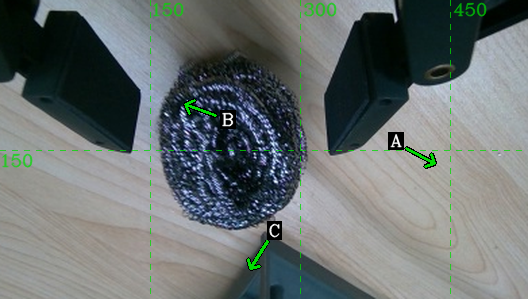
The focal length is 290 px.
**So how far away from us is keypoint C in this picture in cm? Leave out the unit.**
16

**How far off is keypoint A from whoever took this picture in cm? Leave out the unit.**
15

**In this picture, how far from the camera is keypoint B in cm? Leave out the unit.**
9

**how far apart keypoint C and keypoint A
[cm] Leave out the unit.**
11

